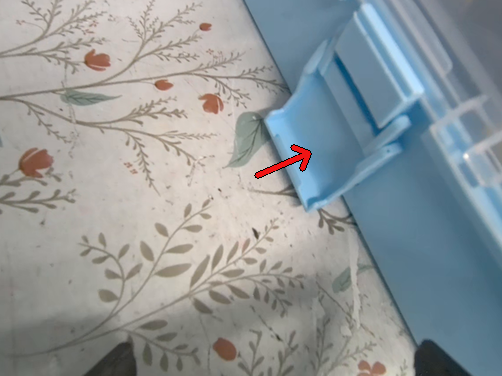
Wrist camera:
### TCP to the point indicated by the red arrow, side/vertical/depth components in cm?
1.7 centimeters right, 4.1 centimeters up, 6.6 centimeters forward

